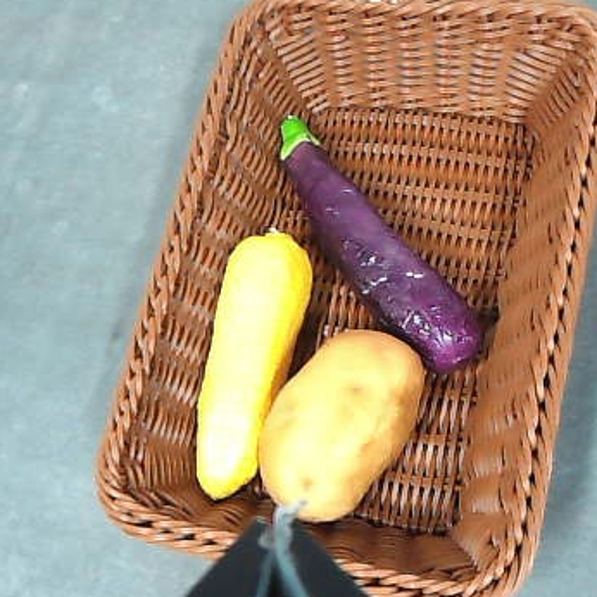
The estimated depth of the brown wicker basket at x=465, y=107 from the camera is 42.1 centimetres.
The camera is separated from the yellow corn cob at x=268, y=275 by 36.9 centimetres.
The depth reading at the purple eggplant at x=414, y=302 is 35.1 centimetres.
